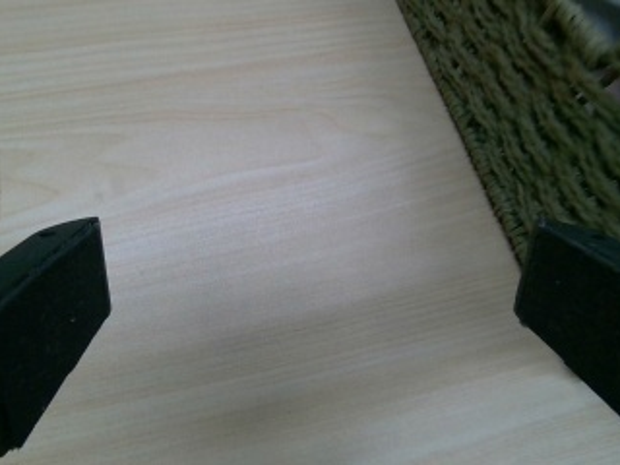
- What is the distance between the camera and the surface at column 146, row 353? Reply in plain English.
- About 15.0 cm from the camera.
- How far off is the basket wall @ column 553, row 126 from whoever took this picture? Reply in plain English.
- About 15.0 cm from the camera.
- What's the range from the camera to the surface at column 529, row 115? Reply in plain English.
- Roughly 15.9 cm.
